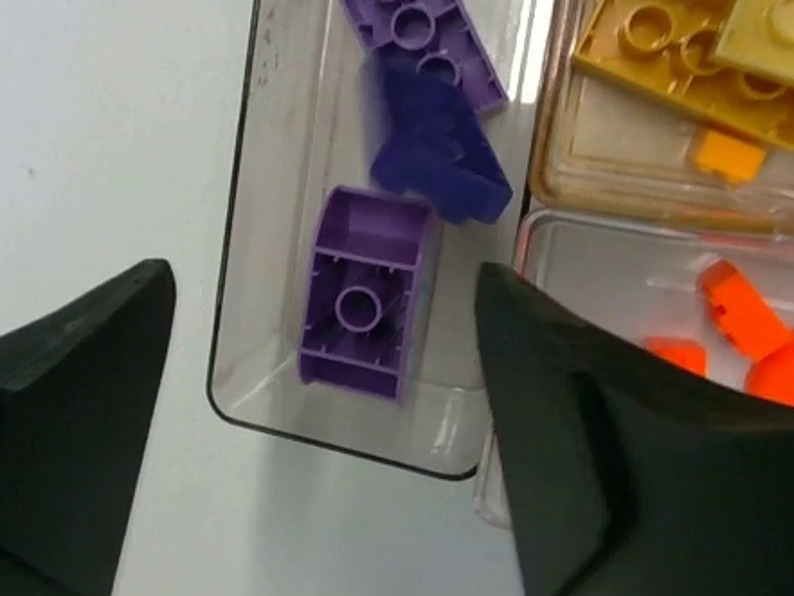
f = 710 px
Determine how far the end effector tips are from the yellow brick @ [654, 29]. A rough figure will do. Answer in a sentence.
It measures 12 cm.
